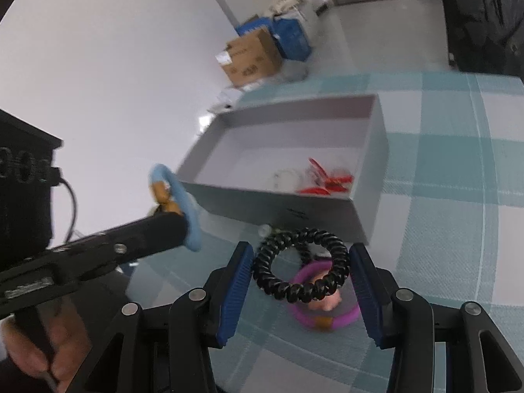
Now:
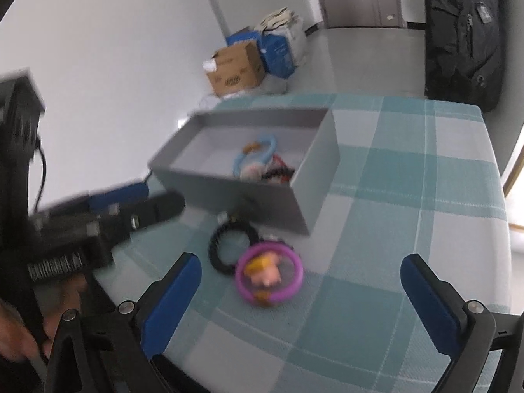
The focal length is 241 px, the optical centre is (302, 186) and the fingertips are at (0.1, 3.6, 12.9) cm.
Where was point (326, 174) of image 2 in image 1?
[380, 170]
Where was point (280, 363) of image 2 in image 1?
[345, 389]
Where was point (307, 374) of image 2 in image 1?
out of view
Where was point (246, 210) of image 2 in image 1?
[292, 221]
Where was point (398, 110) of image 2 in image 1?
[440, 88]
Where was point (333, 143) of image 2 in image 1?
[382, 133]
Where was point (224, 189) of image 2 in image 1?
[265, 199]
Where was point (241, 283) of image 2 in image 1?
[296, 307]
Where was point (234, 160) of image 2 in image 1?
[269, 161]
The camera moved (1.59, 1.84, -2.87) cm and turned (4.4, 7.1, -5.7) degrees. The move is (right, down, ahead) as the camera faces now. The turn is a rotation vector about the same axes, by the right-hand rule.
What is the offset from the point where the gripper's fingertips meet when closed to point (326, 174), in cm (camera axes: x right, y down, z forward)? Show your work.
In image 1: (380, 170)
Lens distortion: too large to triangulate
Depth by eye ≈ 21.3 cm
Right of the camera = (x - centre x) × depth / focal length = (326 - 302) × 21.3 / 241 = 2.1 cm
Down from the camera = (y - centre y) × depth / focal length = (174 - 186) × 21.3 / 241 = -1.1 cm
From the fingertips = (right, down, depth) - fingertips = (2.1, -1.1, 21.3) - (0.1, 3.6, 12.9) = (2.0, -4.7, 8.4) cm
Would closing now pinch that exact spot? no
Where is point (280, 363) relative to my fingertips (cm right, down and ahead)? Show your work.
In image 1: (345, 389)
Lens distortion: too large to triangulate
Depth by eye ≈ 13.1 cm
Right of the camera ≈ -1.5 cm
Down from the camera ≈ 12.1 cm
From the fingertips = (right, down, depth) - fingertips = (-1.5, 12.1, 13.1) - (0.1, 3.6, 12.9) = (-1.6, 8.5, 0.2) cm
Would closing now pinch that exact spot? no
